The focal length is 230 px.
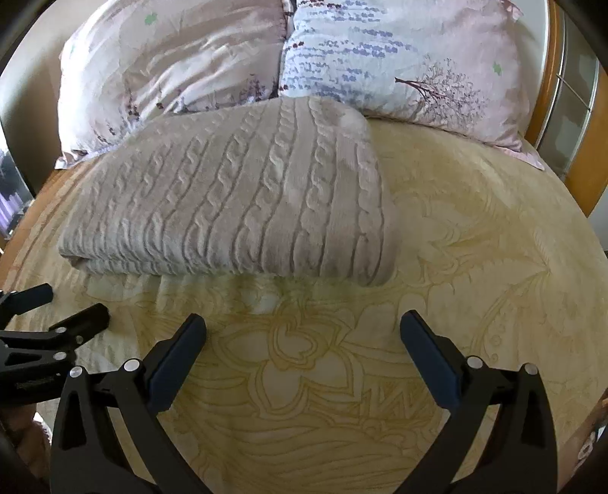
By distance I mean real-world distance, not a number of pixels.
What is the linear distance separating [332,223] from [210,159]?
0.297 ft

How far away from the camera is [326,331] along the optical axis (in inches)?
4.37

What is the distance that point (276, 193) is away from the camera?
0.119 metres

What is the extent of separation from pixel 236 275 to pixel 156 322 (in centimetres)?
5.8

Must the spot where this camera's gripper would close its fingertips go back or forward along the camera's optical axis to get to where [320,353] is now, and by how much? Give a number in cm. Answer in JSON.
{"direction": "back", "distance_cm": 2.5}

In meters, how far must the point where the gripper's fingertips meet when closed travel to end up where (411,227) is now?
0.094

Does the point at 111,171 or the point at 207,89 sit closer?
the point at 111,171

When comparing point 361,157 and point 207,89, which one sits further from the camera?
point 207,89

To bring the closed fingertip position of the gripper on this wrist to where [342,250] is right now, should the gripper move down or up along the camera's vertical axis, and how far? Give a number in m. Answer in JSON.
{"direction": "up", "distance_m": 0.035}

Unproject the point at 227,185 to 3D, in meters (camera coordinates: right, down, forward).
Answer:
(-0.043, -0.035, 0.122)

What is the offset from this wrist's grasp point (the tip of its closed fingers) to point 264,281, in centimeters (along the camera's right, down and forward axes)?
(-2.4, -1.8, 0.1)

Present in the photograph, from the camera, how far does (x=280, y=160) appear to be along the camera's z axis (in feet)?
0.441

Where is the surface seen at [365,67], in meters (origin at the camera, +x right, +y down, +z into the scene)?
(0.076, -0.225, 0.220)

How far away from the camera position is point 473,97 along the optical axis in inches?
8.08

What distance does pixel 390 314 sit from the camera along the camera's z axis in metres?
0.115

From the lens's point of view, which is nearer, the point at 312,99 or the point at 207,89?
the point at 312,99

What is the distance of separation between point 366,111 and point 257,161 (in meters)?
0.211

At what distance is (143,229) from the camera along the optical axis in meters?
0.105

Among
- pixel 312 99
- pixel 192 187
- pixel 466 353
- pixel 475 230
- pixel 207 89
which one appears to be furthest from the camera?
pixel 207 89

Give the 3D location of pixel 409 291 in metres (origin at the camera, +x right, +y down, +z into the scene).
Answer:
(0.060, 0.025, 0.122)

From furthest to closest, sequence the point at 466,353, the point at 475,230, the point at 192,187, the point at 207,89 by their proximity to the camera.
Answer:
the point at 207,89 → the point at 475,230 → the point at 192,187 → the point at 466,353

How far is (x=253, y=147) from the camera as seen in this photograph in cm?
14.2

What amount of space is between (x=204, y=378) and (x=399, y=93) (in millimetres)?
338

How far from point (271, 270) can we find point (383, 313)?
6.2cm

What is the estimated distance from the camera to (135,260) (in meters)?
0.116

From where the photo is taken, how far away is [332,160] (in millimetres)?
136

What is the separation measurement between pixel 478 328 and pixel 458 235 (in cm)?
7.3
